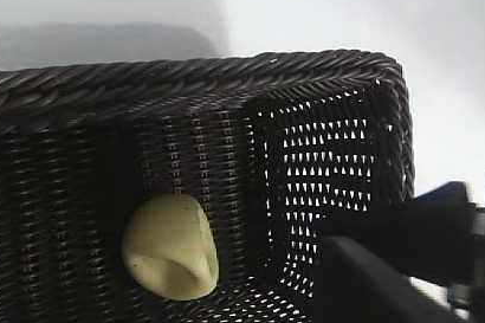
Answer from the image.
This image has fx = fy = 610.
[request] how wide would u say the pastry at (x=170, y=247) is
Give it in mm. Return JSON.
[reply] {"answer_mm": 52}
